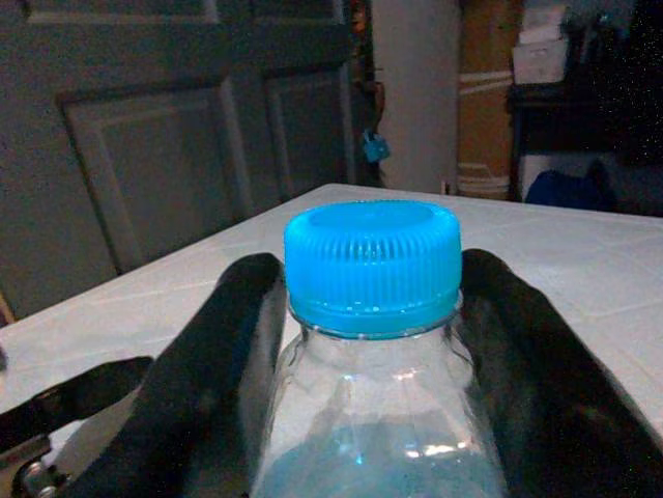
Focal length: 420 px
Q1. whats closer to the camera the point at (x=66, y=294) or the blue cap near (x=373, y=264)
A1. The blue cap near (x=373, y=264).

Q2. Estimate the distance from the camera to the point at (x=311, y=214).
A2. About 3.4 in.

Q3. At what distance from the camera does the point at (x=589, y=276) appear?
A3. About 18.6 in.

